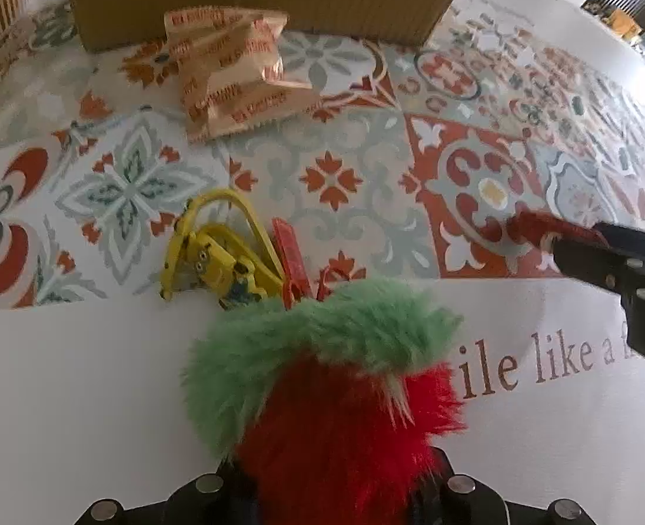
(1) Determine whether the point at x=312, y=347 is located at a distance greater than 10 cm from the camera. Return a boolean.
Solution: false
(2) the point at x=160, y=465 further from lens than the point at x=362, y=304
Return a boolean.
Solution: true
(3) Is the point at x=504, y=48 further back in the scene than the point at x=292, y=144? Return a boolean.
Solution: true
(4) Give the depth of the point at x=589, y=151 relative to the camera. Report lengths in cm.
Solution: 23.2 cm
